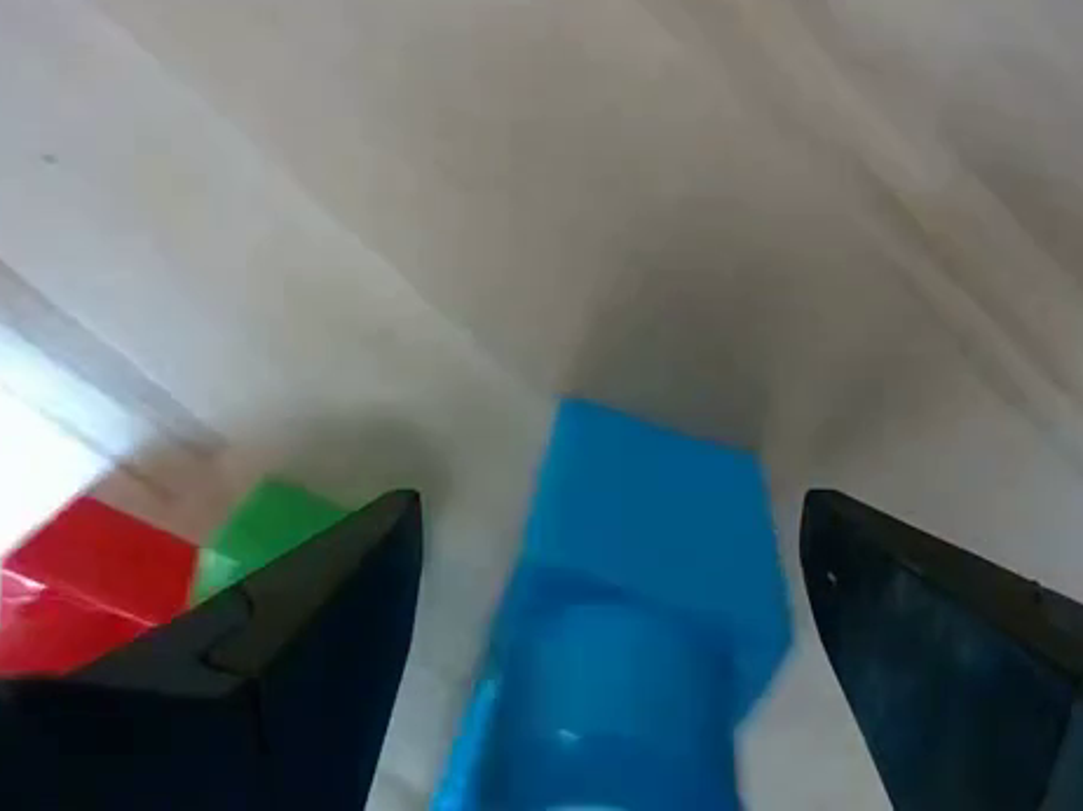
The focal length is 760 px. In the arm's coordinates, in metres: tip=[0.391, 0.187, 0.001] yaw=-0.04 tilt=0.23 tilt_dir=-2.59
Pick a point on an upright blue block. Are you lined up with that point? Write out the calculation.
Upright blue block: at (629, 589)
Where the gripper would land: (621, 527)
Error right in the picture ~ 0.004 m
Error up in the picture ~ 0.009 m (measured parallel to the ground, though from here the point appears below the landing spot)
Picture right, in the arm's axes = (cos(yaw), sin(yaw)) = (cos(-0.04), sin(-0.04)) = (0.999, -0.040)
Picture up, in the arm's axes = (-sin(yaw), cos(yaw)) = (0.040, 0.999)
Move = error right * picture right + error up * picture up = 0.004 * (0.999, -0.040) + 0.009 * (0.040, 0.999) = (0.004, 0.009) m
Goal = tip + move = (0.391, 0.187) + (0.004, 0.009) = (0.395, 0.196) m
Distance to move = sqrt(0.004**2 + 0.009**2) = 0.010 m
Lined up (within 0.02 m)? 0.010 < 0.02, so yes
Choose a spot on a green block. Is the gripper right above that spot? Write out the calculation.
Green block: at (277, 530)
Where the gripper would land: (621, 527)
Error right in the picture ~ -0.054 m
Error up in the picture ~ -0.006 m
Picture right, in the arm's axes = (cos(yaw), sin(yaw)) = (cos(-0.04), sin(-0.04)) = (0.999, -0.040)
Picture up, in the arm's axes = (-sin(yaw), cos(yaw)) = (0.040, 0.999)
Move = error right * picture right + error up * picture up = -0.054 * (0.999, -0.040) + (-0.006) * (0.040, 0.999) = (-0.054, -0.004) m
Goal = tip + move = (0.391, 0.187) + (-0.054, -0.004) = (0.337, 0.183) m
Distance to move = sqrt((-0.054)**2 + (-0.004)**2) = 0.054 m
Lined up (within 0.02 m)? 0.054 >= 0.02, so no
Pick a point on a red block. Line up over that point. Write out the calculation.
Red block: at (90, 577)
Where the gripper would land: (621, 527)
Error right in the picture ~ -0.085 m
Error up in the picture ~ -0.015 m
Picture right, in the arm's axes = (cos(yaw), sin(yaw)) = (cos(-0.04), sin(-0.04)) = (0.999, -0.040)
Picture up, in the arm's axes = (-sin(yaw), cos(yaw)) = (0.040, 0.999)
Move = error right * picture right + error up * picture up = -0.085 * (0.999, -0.040) + (-0.015) * (0.040, 0.999) = (-0.086, -0.012) m
Goal = tip + move = (0.391, 0.187) + (-0.086, -0.012) = (0.305, 0.175) m
Distance to move = sqrt((-0.086)**2 + (-0.012)**2) = 0.087 m
Lined up already (within 0.02 m)? 0.087 >= 0.02, so no
